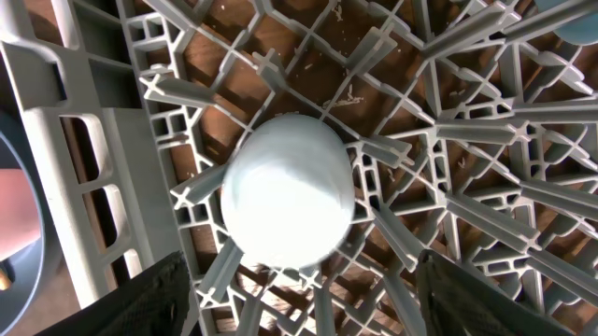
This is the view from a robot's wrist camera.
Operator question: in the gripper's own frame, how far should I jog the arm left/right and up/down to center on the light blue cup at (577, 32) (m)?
0.14 metres to the right / 0.07 metres up

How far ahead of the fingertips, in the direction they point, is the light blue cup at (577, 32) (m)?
0.10 metres

